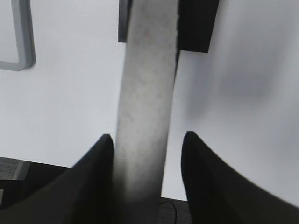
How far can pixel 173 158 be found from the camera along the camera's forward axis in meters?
0.255

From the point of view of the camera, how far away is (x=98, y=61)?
0.697 ft

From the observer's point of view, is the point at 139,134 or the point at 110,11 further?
the point at 110,11

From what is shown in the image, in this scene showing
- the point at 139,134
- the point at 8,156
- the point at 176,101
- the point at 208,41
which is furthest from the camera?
the point at 8,156

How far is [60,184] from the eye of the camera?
0.075m

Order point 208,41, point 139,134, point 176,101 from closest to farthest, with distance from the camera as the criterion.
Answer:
point 139,134 → point 208,41 → point 176,101

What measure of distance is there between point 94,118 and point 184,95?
97mm

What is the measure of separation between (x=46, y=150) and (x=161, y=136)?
9.29 inches

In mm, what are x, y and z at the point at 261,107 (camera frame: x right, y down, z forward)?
(104, 4, 215)

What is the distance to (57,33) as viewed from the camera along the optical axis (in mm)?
205

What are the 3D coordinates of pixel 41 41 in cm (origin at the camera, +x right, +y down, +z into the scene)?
(-9.9, -5.6, 20.9)

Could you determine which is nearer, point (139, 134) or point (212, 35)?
point (139, 134)

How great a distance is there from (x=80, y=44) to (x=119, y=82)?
4.8 centimetres

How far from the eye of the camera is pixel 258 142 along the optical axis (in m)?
0.233

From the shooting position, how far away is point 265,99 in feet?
0.693

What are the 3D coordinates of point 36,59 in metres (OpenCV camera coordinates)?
(-0.107, -0.042, 0.218)

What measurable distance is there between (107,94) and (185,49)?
87 millimetres

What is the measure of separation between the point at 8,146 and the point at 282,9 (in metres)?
0.311

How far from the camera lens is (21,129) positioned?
259 mm

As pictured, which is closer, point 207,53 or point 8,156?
point 207,53

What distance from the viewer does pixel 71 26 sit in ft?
0.657

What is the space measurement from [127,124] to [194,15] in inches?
5.47

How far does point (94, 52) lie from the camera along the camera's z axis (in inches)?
8.21
